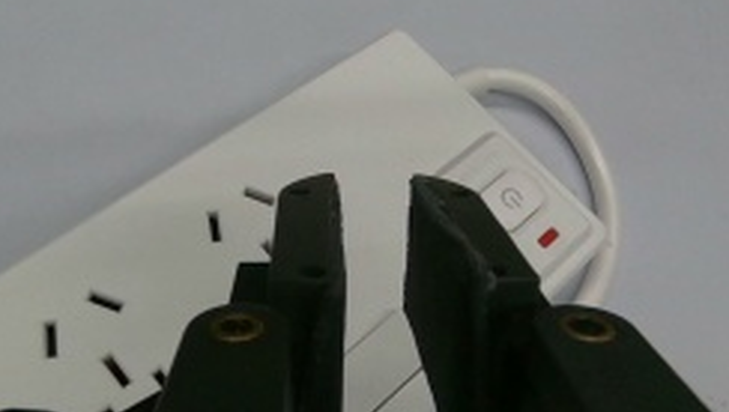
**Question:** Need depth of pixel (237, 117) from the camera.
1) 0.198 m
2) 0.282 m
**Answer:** 1)

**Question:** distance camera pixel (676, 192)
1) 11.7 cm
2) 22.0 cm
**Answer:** 2)

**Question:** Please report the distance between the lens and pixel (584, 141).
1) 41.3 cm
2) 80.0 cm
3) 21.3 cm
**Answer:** 3)

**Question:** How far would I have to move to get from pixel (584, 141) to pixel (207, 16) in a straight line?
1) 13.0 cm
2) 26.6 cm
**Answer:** 1)

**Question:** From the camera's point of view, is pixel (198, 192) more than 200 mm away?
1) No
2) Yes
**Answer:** 1)

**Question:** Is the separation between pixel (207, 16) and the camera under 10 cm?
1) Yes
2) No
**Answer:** 2)

